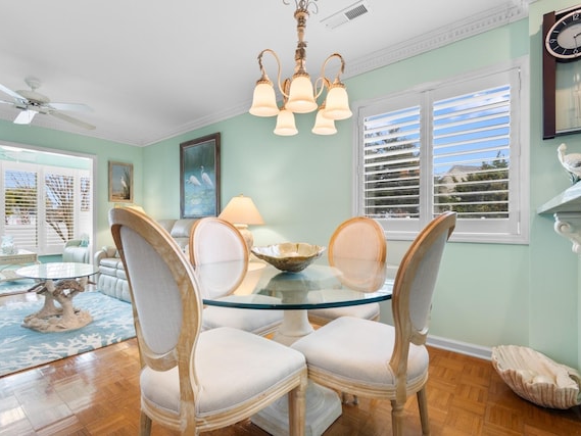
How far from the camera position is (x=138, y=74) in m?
3.04

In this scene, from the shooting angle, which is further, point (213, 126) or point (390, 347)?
point (213, 126)

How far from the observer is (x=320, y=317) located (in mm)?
1850

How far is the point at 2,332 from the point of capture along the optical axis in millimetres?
2679

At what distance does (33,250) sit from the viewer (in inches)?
226

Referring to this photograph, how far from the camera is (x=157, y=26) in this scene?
229cm

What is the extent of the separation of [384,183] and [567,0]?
1560 mm

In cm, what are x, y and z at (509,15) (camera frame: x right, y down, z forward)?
(155, -143, 206)

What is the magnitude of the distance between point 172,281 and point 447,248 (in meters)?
2.18

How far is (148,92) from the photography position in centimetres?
349

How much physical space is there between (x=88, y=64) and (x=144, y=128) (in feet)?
6.49

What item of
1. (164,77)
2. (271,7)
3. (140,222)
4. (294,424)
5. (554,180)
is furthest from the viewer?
(164,77)

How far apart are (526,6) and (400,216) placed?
1661 millimetres

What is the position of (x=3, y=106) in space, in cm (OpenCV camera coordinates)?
(-383, -149, 392)

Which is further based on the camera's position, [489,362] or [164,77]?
[164,77]

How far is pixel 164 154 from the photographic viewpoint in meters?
5.14

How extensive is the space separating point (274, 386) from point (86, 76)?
361 cm

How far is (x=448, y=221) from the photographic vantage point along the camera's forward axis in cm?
103

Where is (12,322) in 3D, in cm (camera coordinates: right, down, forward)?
(-278, 104, 294)

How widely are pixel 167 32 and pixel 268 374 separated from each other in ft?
8.59

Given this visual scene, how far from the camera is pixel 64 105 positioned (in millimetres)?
2945

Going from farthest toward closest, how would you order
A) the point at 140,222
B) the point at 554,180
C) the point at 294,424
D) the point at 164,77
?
the point at 164,77, the point at 554,180, the point at 294,424, the point at 140,222

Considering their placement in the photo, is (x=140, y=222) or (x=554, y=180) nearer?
(x=140, y=222)
